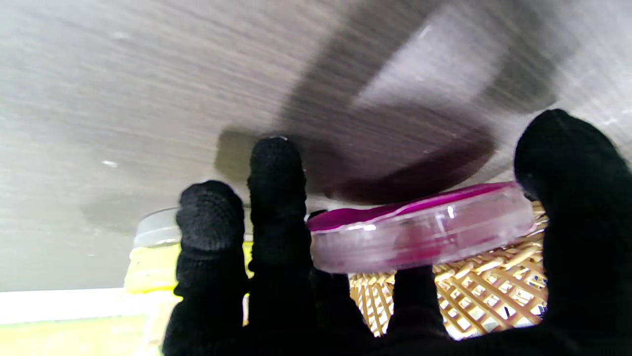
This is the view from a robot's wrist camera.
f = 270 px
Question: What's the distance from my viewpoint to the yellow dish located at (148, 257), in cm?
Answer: 12.5 cm

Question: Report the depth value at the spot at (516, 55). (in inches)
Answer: 2.7 in

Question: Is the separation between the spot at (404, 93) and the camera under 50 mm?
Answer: no

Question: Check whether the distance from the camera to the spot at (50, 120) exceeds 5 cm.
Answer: yes

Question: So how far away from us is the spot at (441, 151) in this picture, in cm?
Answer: 11.2 cm

